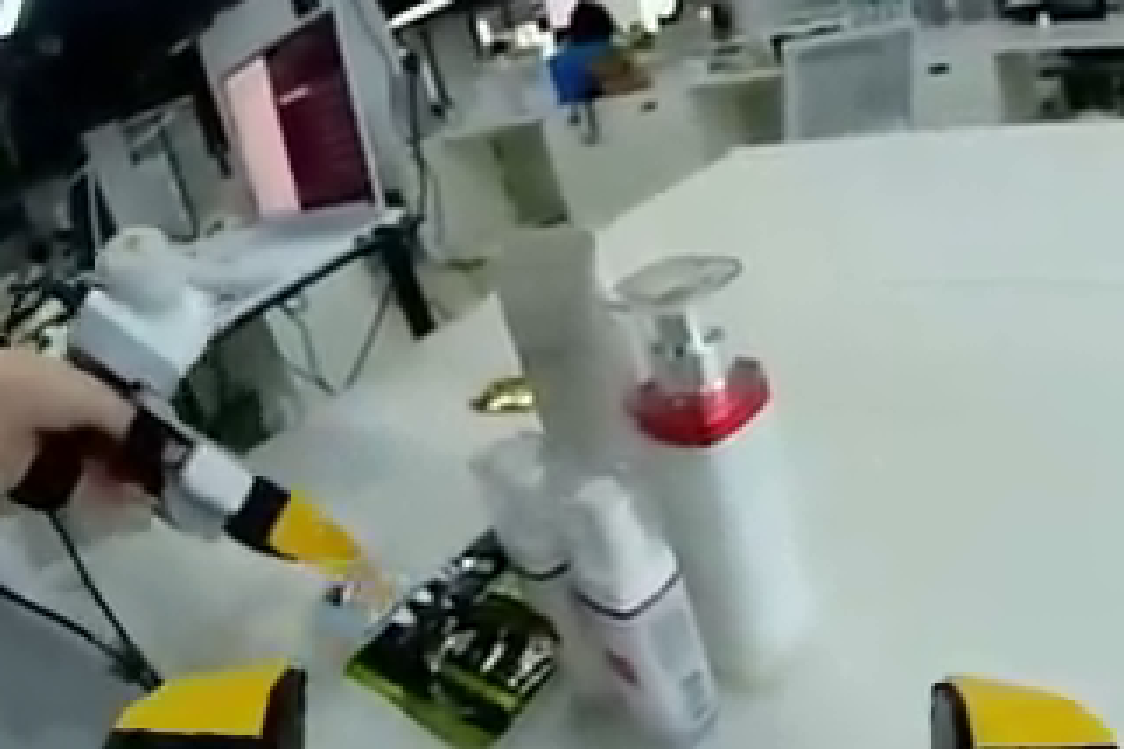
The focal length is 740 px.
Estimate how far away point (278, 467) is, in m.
0.591
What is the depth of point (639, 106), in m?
2.966
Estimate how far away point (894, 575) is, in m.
0.297
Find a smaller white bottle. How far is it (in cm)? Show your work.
Position in the image: (632, 603)
Opposite edges: (588, 630), (688, 597)
Size in the image = √((688 − 588)² + (630 − 597)²) = 105 px
Real size ≈ 3.4 cm
Distance from the camera = focal length × real size ÷ size in the image = 740 × 3.4 ÷ 105 = 24.0 cm
